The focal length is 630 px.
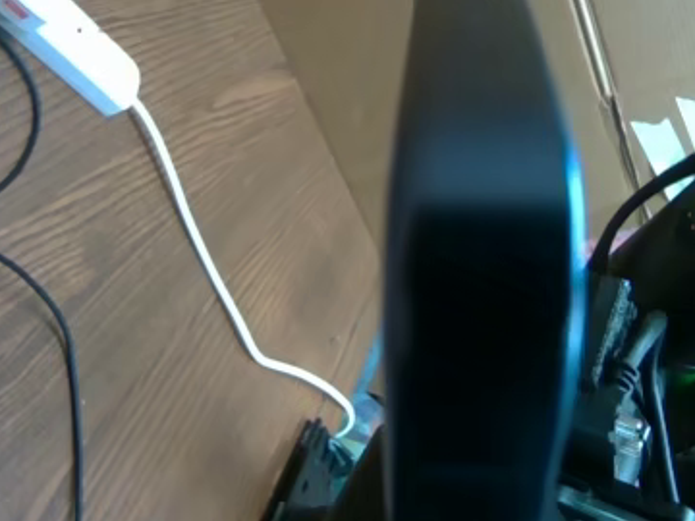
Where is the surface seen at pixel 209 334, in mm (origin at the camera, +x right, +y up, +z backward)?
(-137, -74, -657)

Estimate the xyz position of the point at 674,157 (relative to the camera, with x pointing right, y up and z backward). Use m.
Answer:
(0.483, 0.152, -0.870)

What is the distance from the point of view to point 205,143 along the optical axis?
730 mm

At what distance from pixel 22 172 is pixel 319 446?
1.382 ft

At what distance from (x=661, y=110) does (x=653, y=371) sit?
0.760 m

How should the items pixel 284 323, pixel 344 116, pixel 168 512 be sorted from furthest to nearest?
pixel 344 116 > pixel 284 323 > pixel 168 512

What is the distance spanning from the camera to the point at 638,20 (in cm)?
79.9

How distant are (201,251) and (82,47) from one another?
0.222m

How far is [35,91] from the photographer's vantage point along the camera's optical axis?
0.542m

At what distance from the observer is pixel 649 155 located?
0.880 metres

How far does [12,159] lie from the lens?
0.510 m

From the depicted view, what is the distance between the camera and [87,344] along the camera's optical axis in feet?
1.731

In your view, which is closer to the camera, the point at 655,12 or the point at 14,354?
the point at 14,354

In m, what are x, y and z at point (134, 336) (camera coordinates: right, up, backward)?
(-0.182, -0.065, -0.571)

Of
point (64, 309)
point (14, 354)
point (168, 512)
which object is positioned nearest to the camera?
point (14, 354)

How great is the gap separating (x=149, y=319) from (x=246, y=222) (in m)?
0.206

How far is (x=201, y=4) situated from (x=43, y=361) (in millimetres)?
500

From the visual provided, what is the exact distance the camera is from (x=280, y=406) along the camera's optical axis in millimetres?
731

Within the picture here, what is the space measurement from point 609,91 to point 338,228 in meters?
0.448

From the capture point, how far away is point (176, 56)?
72.4cm

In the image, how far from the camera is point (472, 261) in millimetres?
45

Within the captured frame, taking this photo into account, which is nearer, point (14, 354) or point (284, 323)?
point (14, 354)

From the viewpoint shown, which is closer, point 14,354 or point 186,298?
point 14,354
